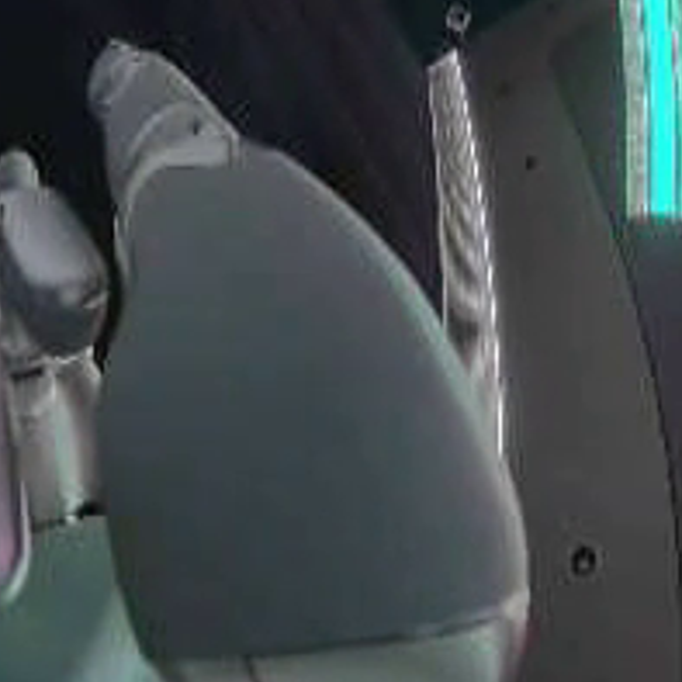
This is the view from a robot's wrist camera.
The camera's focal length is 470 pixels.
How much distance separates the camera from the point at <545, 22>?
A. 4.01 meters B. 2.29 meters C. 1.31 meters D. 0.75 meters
B
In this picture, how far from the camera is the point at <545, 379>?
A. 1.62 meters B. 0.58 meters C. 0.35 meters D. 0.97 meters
A
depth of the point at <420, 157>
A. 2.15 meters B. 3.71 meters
A
